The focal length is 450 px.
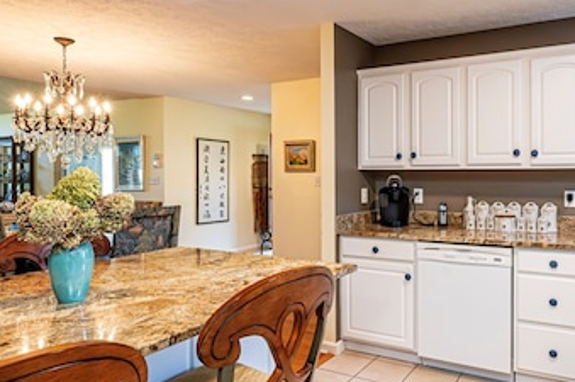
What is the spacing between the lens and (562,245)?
90.3 inches

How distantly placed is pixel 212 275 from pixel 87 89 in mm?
5170

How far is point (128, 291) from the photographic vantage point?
159cm

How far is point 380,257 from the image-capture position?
2.97 metres

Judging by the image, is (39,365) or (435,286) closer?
(39,365)

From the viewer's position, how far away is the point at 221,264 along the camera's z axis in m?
1.97

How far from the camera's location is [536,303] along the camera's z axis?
239cm

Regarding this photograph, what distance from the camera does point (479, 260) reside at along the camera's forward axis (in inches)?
101

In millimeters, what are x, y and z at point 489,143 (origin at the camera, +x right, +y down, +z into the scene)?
(1381, -323, 2875)

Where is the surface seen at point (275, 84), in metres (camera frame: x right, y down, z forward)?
(-0.09, -1.24, 5.34)

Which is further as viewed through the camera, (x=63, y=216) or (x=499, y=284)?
(x=499, y=284)

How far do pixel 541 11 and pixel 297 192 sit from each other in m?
3.16

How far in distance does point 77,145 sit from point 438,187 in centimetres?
352

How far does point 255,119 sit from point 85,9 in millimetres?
4839

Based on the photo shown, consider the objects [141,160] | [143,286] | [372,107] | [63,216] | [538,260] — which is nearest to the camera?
[63,216]

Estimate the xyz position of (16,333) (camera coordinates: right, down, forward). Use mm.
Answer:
(-636, 345, 1207)

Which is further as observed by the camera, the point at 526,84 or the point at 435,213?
the point at 435,213

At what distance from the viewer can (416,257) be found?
111 inches

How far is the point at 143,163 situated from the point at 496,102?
5.09m

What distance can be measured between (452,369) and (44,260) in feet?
7.65

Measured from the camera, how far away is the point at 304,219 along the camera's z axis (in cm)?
513

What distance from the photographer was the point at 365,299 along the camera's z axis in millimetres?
3050

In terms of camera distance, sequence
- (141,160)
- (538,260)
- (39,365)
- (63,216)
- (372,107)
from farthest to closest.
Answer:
(141,160)
(372,107)
(538,260)
(63,216)
(39,365)
